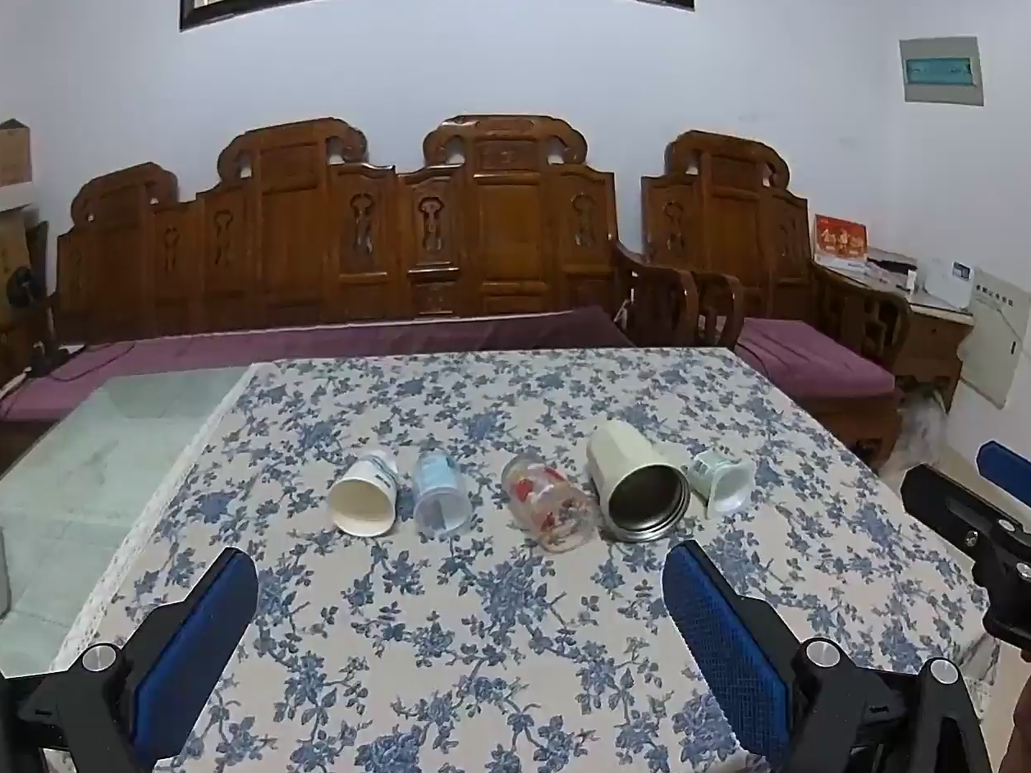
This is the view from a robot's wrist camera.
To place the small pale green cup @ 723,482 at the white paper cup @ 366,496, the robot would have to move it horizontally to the left in the image.
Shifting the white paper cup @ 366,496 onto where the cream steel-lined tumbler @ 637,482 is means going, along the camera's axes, 11 in right, 0 in up and 0 in forward.
